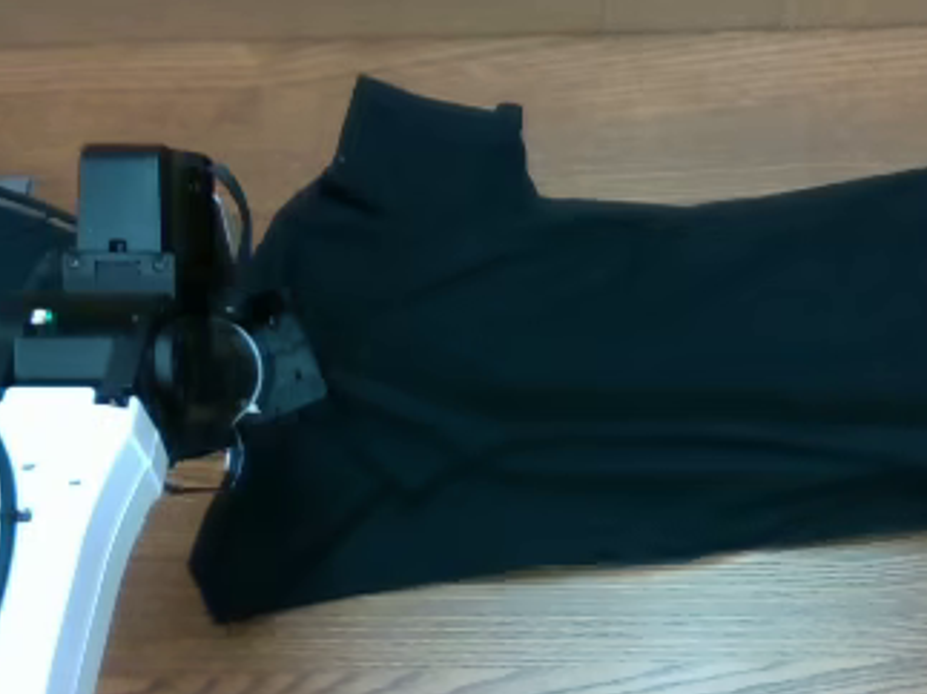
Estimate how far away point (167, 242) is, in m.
0.590
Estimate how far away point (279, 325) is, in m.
0.698
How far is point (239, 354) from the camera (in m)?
0.661
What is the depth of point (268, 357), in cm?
69.9
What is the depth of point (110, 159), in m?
0.575
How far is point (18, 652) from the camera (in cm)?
44.3
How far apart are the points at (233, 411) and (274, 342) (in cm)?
4.9
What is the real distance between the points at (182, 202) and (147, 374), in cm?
11.9
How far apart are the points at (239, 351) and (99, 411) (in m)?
0.169
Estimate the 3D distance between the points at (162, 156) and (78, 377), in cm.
12.8
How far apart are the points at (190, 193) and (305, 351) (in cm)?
11.8
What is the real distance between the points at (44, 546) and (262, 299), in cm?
26.1
